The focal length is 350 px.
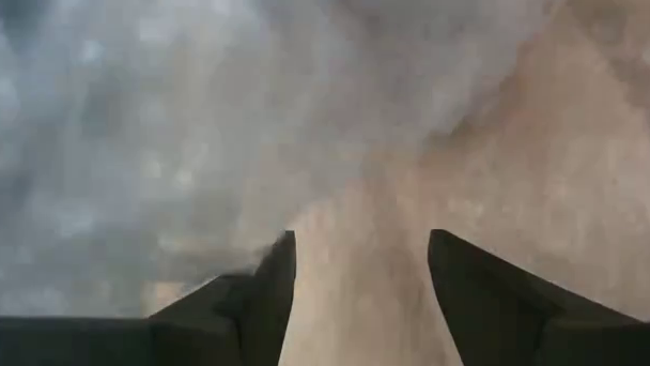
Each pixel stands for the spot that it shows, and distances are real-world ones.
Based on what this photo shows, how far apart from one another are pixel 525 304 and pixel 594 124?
9.8 cm

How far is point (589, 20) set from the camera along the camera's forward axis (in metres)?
0.132

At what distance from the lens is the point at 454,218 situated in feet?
0.451

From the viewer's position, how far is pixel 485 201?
0.439ft

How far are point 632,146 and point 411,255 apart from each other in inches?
3.42

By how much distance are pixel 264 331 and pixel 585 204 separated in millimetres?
118

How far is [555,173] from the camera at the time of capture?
126 mm

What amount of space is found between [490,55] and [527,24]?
1.9cm

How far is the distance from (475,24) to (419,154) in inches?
2.48

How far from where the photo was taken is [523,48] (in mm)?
140

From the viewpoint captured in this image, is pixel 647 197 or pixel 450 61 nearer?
pixel 647 197

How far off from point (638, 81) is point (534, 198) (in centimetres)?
5.5

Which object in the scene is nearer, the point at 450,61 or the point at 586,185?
the point at 586,185

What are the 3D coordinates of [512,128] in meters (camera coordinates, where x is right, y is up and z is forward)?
(0.075, 0.021, 0.136)

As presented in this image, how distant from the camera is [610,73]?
125 millimetres

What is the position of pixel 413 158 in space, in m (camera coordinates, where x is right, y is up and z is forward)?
(0.038, 0.010, 0.150)

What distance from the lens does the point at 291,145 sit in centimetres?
17.6

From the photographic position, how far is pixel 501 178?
0.133 metres

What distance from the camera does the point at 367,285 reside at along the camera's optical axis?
14.6 centimetres

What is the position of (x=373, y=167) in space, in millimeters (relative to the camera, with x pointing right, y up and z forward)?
(22, 7, 156)
